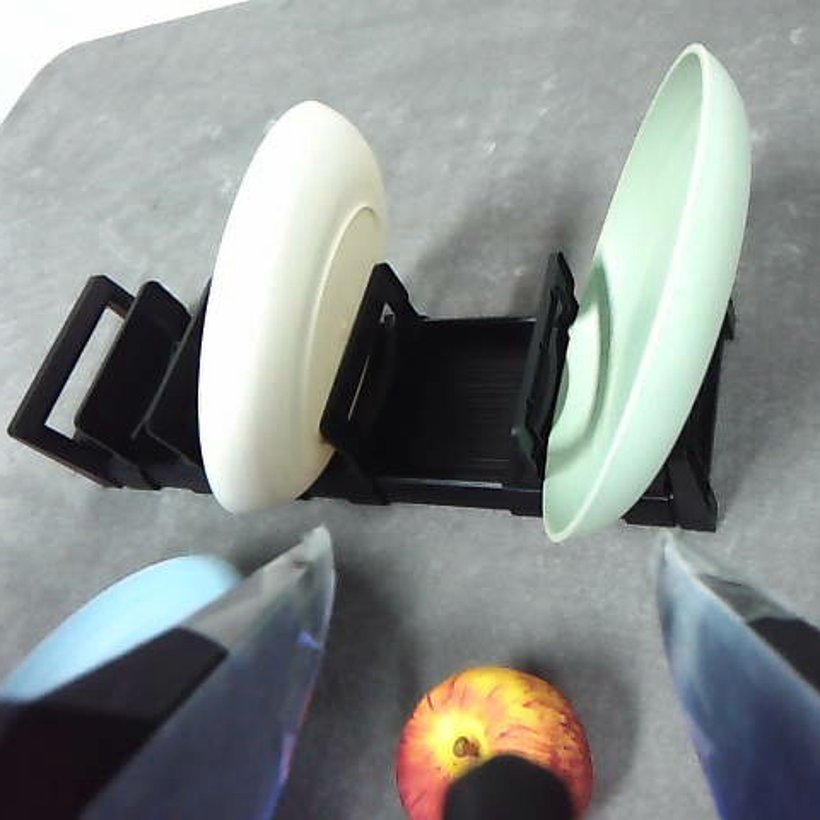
Measure the gap from the fingertips to the apple at (x=496, y=733). Answer in mm.
176 millimeters
Fingertips: closer than 710 millimeters to the rack at (x=450, y=410)?
yes
